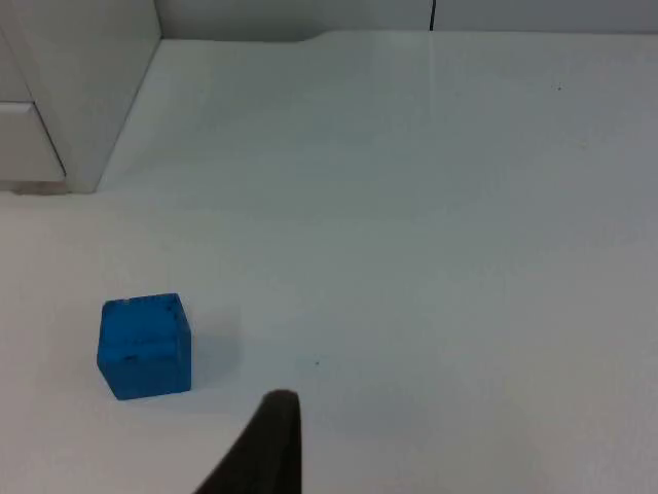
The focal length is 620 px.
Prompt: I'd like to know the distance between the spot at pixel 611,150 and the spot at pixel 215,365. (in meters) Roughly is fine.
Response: Just about 0.42 m.

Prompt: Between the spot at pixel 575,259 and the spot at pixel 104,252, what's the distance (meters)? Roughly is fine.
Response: It comes to 0.38 m.

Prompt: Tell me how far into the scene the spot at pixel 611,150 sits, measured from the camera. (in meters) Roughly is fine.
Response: 0.60 m or so.

